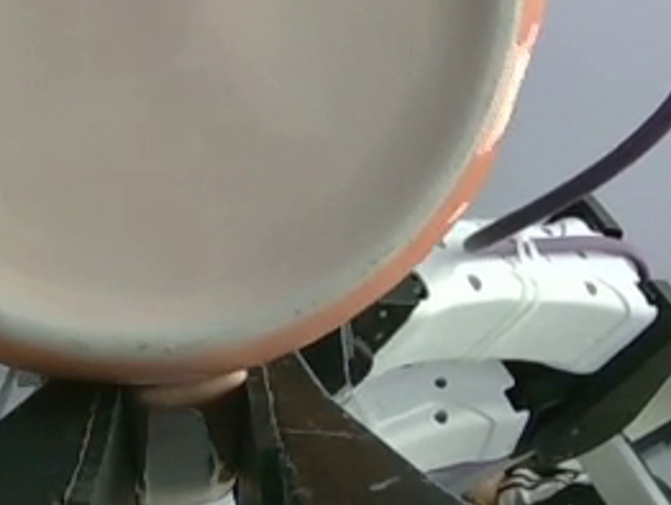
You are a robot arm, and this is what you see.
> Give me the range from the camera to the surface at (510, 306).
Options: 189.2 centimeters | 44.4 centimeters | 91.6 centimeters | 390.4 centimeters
44.4 centimeters
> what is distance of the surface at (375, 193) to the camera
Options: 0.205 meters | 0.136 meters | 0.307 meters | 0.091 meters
0.091 meters
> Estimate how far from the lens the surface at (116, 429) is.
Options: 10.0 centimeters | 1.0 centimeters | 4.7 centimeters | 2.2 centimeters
10.0 centimeters
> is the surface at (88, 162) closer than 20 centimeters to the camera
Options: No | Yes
Yes
